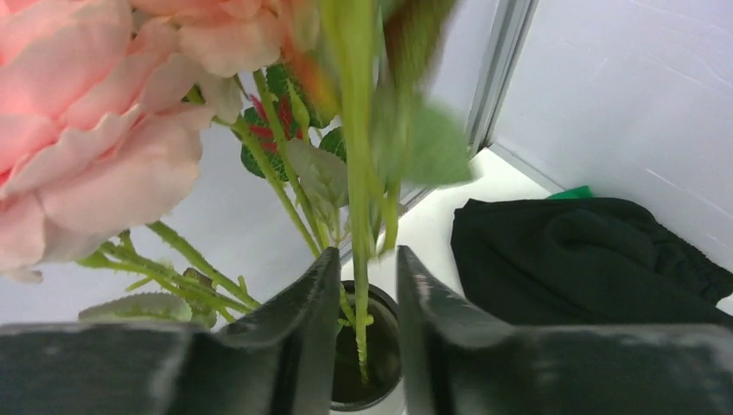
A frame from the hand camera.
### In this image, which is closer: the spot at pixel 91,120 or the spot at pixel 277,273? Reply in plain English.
The spot at pixel 91,120, it seems.

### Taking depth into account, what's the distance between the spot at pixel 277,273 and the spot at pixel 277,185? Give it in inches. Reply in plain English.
I'd say 11 in.

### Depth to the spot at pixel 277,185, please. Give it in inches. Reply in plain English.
About 6 in.

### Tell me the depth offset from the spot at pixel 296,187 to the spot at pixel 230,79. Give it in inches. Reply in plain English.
About -2 in.

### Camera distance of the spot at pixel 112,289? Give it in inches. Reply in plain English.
Close to 11 in.

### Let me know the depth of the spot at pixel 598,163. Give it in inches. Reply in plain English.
I'd say 18 in.

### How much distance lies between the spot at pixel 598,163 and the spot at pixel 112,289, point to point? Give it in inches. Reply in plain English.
Around 20 in, point to point.

